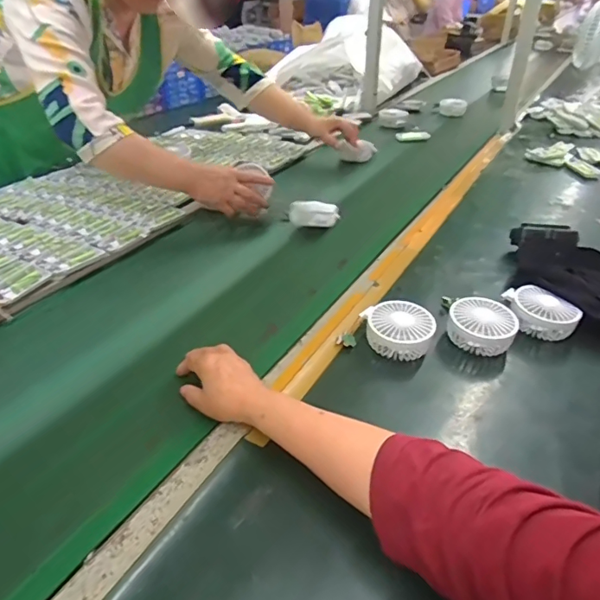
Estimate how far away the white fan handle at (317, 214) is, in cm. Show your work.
Edge pixels: (287, 214), (339, 215)
True span ≈ 10.0 cm
Span in pixels = √((339 − 287)² + (215 − 214)²) = 52 px
Focal length ≈ 480 px
Depth = focal length × true span / span in pixels = 480 × 10.0 / 52 = 92.3 cm
